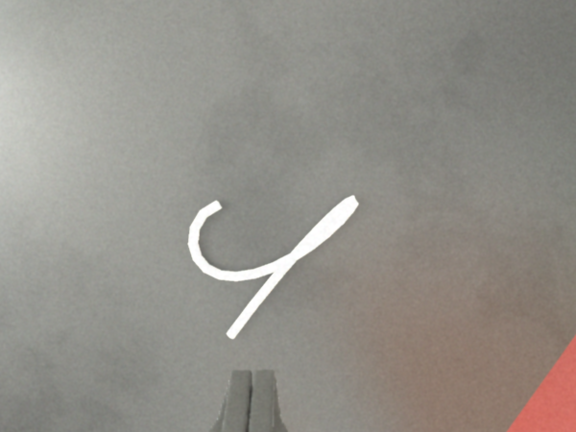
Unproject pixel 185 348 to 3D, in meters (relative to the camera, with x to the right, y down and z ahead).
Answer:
(-0.075, 0.098, 0.311)

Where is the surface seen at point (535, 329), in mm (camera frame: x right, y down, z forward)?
(195, 90, 332)

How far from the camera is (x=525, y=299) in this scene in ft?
1.072

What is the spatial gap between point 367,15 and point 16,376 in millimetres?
353

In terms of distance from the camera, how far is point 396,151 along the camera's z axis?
30.0cm

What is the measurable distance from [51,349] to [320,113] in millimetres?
254

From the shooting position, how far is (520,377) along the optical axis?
13.29 inches

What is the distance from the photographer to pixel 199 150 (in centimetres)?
28.9

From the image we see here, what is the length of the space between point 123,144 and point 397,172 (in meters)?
0.191

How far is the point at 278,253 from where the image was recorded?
305 millimetres

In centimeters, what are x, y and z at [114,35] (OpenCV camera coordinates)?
(-11.2, -11.7, 27.3)

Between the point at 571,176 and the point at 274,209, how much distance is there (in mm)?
223

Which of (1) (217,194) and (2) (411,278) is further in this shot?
(2) (411,278)

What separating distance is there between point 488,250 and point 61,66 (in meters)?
0.324

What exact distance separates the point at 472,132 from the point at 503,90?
0.116 feet

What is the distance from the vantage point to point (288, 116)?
0.952 ft

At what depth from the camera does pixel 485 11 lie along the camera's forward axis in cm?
28.9

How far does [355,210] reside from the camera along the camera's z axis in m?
0.305

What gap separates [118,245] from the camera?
0.968 ft
